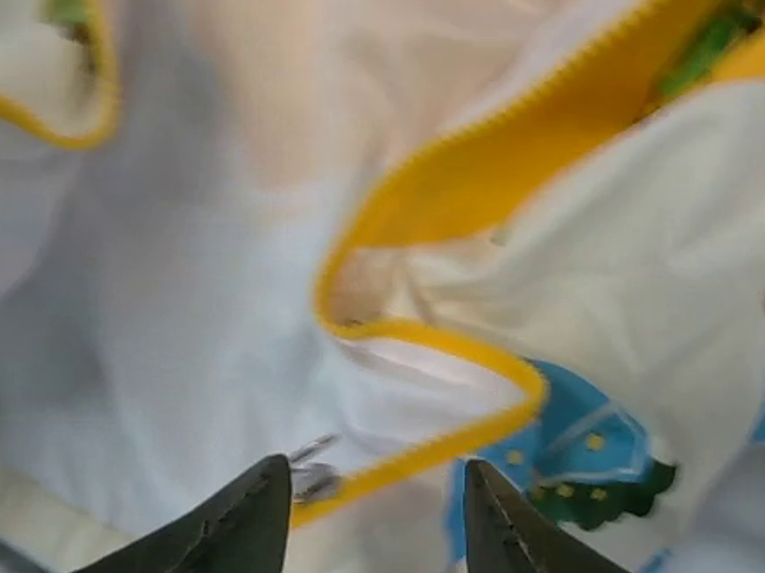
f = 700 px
Q: When handing tools across in bottom-to-top image order, which of the metal zipper slider at (317, 481) or the yellow zipper at (677, 16) passes over first?
[1] the metal zipper slider [2] the yellow zipper
A: [1] the metal zipper slider
Q: Name the side of the metal zipper slider at (317, 481) where the yellow zipper at (677, 16) isn't, right or left.
[1] right [2] left
A: [2] left
Q: If one arm comes in from the left edge of the photo and another from the right, which arm is nearer to the yellow zipper at (677, 16), right or left?
[1] left [2] right
A: [2] right
Q: If fog creeps into the image from the top edge, which of the metal zipper slider at (317, 481) or the yellow zipper at (677, 16) is swallowed first?
[1] the metal zipper slider [2] the yellow zipper
A: [2] the yellow zipper
